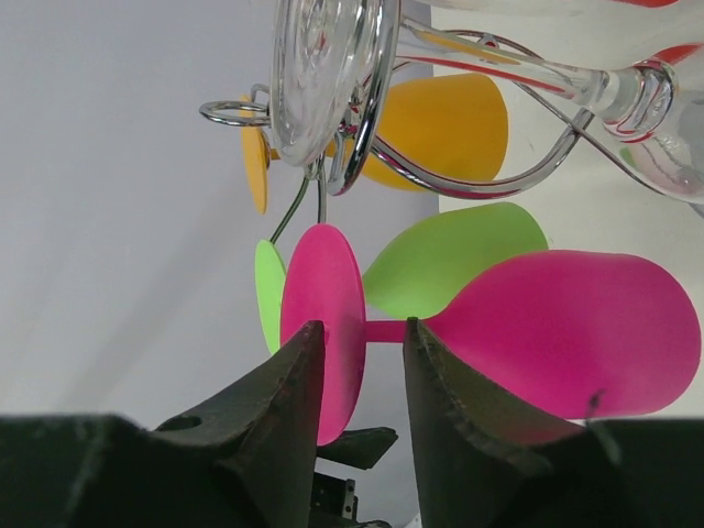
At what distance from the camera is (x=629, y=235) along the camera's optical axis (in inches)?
17.40

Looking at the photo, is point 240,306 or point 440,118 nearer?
point 440,118

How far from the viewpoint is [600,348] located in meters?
0.177

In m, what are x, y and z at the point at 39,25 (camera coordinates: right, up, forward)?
(-0.435, 0.331, 0.674)

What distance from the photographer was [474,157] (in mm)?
316

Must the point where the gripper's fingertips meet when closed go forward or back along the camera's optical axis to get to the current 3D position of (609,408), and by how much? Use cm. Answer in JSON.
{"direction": "forward", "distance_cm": 3.4}

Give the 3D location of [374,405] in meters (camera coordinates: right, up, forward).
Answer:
(0.042, -0.265, 0.884)

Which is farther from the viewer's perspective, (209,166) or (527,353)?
(209,166)

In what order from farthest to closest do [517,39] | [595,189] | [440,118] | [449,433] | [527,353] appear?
[517,39] → [595,189] → [440,118] → [527,353] → [449,433]

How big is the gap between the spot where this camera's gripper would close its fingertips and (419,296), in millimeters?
129

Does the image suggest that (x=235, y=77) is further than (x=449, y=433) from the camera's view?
Yes

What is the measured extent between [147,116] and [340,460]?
57.1 cm

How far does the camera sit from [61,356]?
0.717 m

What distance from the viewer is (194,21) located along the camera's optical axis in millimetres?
729

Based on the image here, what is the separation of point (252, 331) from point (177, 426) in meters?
0.744

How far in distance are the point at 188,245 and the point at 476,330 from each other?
65.5cm

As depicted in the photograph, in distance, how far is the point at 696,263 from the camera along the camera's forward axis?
0.377 metres

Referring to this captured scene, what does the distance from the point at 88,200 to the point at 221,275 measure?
0.717 ft

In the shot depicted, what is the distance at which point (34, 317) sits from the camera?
2.303 ft

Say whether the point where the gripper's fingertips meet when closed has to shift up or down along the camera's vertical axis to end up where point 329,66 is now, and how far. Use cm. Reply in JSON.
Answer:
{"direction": "up", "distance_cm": 6.5}

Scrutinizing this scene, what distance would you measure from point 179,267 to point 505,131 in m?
0.579

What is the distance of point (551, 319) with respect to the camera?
0.580ft

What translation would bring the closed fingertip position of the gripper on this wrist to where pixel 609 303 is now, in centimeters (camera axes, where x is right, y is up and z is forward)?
(9.7, 0.4, 3.3)

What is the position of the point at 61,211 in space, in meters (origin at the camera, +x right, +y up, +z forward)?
(-0.421, 0.075, 0.698)

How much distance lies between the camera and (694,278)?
379 millimetres

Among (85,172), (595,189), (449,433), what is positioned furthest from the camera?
(85,172)

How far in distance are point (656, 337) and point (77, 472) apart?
209 millimetres
